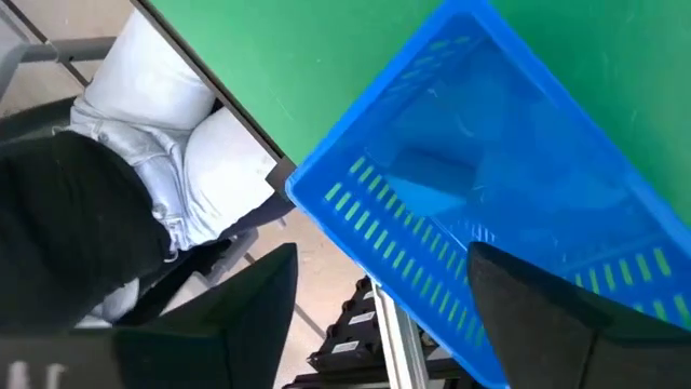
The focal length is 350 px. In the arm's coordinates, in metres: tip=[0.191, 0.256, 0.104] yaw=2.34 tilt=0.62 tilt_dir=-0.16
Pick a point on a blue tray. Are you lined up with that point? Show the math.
Blue tray: pixel (507, 141)
Spot straight below the gripper: (461, 129)
Error right in the image ~ 0.021 m
Error up in the image ~ -0.001 m
Image right, in the arm's axes = (cos(yaw), sin(yaw)) = (cos(2.34), sin(2.34)) = (-0.696, 0.718)
Image up, in the arm's axes = (-sin(yaw), cos(yaw)) = (-0.718, -0.696)
Move = error right * image right + error up * image up = 0.021 * (-0.696, 0.718) + (-0.001) * (-0.718, -0.696) = (-0.014, 0.016) m
Target = tip + move = (0.191, 0.256) + (-0.014, 0.016) = (0.177, 0.272) m
Distance to move = sqrt((-0.014)**2 + 0.016**2) = 0.021 m
Lined up (within 0.02 m)? 0.021 >= 0.02, so no
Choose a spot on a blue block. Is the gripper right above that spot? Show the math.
Blue block: pixel (432, 178)
Spot straight below the gripper: (461, 129)
Error right in the image ~ -0.007 m
Error up in the image ~ -0.025 m
Image right, in the arm's axes = (cos(yaw), sin(yaw)) = (cos(2.34), sin(2.34)) = (-0.696, 0.718)
Image up, in the arm's axes = (-sin(yaw), cos(yaw)) = (-0.718, -0.696)
Move = error right * image right + error up * image up = -0.007 * (-0.696, 0.718) + (-0.025) * (-0.718, -0.696) = (0.023, 0.012) m
Target = tip + move = (0.191, 0.256) + (0.023, 0.012) = (0.214, 0.268) m
Distance to move = sqrt(0.023**2 + 0.012**2) = 0.026 m
Lined up (within 0.02 m)? 0.026 >= 0.02, so no
